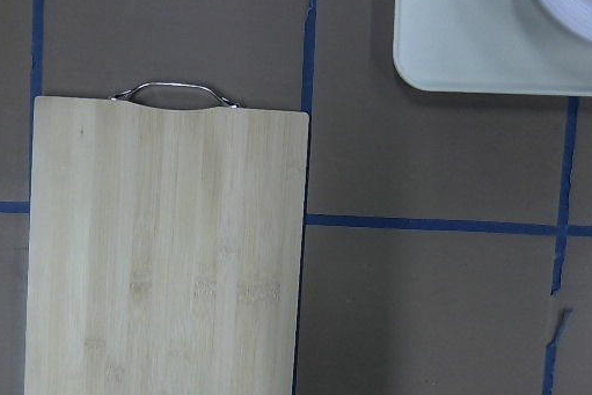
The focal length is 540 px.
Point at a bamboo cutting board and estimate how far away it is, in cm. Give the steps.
Location: (166, 233)
Edge pixels: (27, 279), (297, 294)
Size in pixels = √((297 − 27)² + (294 − 279)²) = 270 px
Actual size ≈ 24.3 cm
Distance from the camera = focal length × actual size / size in pixels = 540 × 24.3 / 270 = 48.6 cm
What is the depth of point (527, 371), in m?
0.499
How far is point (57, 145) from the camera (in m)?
0.477
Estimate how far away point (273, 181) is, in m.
0.481
